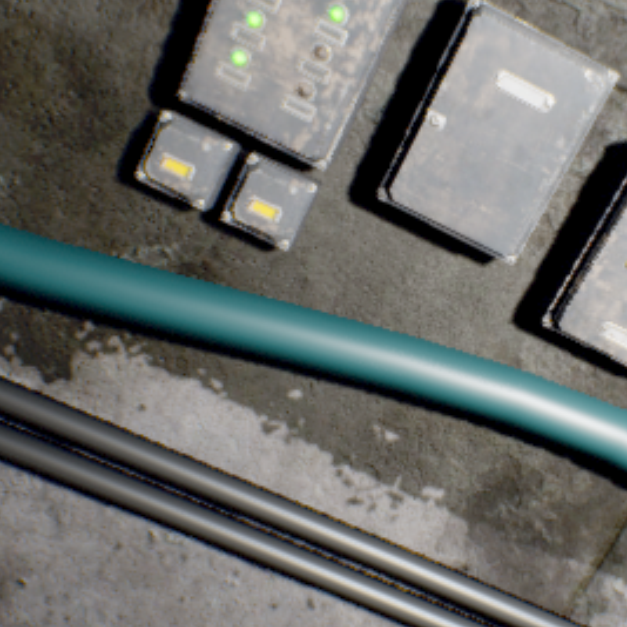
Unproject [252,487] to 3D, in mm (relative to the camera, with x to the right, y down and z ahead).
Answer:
(-110, 362, 1670)

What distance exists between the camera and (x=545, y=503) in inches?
65.1

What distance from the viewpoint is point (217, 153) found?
4.80 ft

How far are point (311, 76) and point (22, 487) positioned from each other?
3.71 feet

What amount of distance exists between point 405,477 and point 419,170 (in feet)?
2.36

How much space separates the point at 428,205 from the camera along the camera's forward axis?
1.36m

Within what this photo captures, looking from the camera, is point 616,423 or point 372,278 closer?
point 616,423

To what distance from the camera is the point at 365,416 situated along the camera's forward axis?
167 centimetres

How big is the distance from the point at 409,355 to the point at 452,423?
262 millimetres

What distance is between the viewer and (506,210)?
4.36 ft

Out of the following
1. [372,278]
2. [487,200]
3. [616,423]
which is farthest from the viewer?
[372,278]

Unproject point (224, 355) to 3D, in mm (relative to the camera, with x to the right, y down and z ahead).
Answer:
(-172, 86, 1687)

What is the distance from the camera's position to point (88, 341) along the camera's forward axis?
173 centimetres

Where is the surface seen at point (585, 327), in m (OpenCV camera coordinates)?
(0.53, 0.03, 1.38)

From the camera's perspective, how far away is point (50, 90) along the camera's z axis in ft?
5.17

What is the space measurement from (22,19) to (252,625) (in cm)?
138

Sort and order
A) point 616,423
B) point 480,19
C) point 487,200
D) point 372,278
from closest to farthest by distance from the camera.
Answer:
point 480,19
point 487,200
point 616,423
point 372,278

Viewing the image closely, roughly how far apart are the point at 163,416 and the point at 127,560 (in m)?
0.36

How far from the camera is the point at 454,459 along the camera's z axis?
1.66 m

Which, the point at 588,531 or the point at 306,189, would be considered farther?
the point at 588,531

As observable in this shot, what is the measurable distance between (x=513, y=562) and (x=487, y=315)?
596 millimetres

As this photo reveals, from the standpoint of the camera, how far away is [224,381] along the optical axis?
67.1 inches
